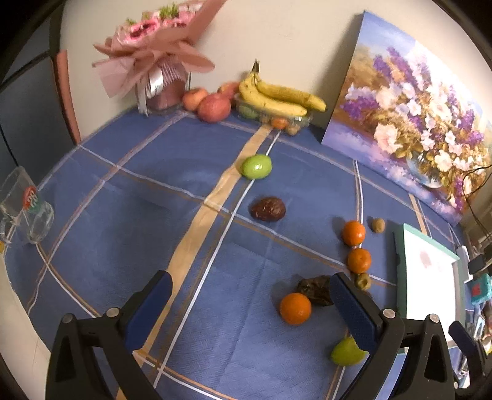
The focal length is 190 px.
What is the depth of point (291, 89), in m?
0.36
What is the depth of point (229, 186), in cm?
28.0
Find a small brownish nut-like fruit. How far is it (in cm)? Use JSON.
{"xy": [378, 225], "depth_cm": 26.8}
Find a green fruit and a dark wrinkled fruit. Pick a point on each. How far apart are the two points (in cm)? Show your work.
Green fruit: pixel (256, 166), depth: about 27.9 cm
Dark wrinkled fruit: pixel (267, 208), depth: about 24.2 cm
Difference in the image plane: about 6.6 cm
Depth difference = 27.9 - 24.2 = 3.7 cm
Straight-line distance = sqrt(difference in the image plane^2 + depth difference^2) = sqrt(6.6^2 + 3.7^2) = 7.6 cm
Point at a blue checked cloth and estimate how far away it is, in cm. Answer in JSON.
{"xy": [129, 196], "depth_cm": 24.3}
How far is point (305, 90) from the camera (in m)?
0.40
